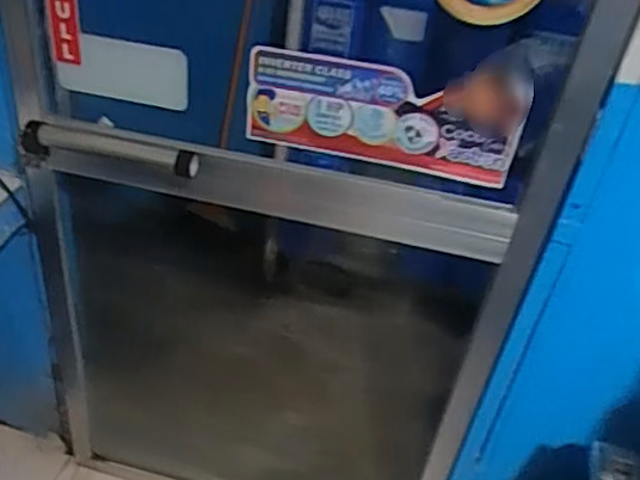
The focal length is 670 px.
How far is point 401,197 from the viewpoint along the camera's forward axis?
1066mm

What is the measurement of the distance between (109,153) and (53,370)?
78.8 centimetres

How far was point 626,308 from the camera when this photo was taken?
1.117m

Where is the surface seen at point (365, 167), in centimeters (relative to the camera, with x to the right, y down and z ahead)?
(7.0, -11.2, 106.1)

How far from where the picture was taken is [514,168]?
0.981m

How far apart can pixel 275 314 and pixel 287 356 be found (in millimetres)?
155

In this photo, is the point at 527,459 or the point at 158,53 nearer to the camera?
the point at 158,53

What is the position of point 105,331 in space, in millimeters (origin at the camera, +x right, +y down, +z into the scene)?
(-675, 288, 2062)

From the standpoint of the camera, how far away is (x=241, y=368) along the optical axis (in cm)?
212.1

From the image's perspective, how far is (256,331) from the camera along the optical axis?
219.9 centimetres

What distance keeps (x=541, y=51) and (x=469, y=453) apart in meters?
0.926

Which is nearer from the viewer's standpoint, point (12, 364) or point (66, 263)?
point (66, 263)

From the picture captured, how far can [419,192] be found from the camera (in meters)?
1.056

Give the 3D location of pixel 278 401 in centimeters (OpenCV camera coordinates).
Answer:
(-12.8, 49.9, 206.3)

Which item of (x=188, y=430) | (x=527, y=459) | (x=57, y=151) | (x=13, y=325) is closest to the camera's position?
(x=57, y=151)

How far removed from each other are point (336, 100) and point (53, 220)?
0.698m

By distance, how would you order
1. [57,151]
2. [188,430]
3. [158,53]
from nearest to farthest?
[158,53], [57,151], [188,430]

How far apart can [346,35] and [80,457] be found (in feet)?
4.417

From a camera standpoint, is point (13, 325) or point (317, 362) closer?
point (13, 325)

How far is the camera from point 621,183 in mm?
966

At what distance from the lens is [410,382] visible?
84.99 inches

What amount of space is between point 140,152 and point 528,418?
0.875 m

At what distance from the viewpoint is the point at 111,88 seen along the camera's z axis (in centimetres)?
106.9
